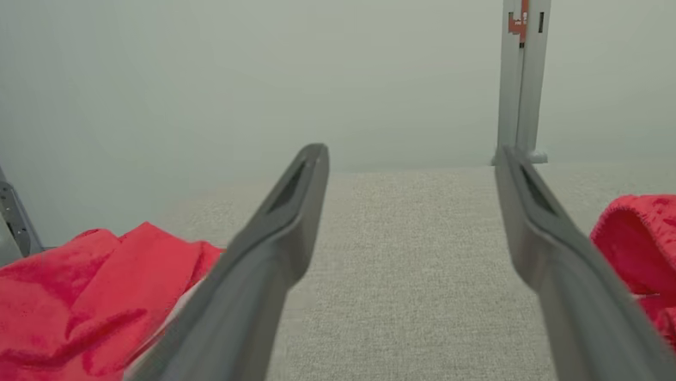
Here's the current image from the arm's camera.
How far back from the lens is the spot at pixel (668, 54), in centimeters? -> 62.8
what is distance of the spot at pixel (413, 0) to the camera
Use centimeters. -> 64.1
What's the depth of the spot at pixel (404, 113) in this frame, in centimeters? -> 74.2
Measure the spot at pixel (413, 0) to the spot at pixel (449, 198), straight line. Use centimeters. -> 39.2
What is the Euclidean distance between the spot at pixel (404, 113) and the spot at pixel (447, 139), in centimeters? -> 9.6
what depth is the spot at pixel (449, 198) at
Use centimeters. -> 41.1
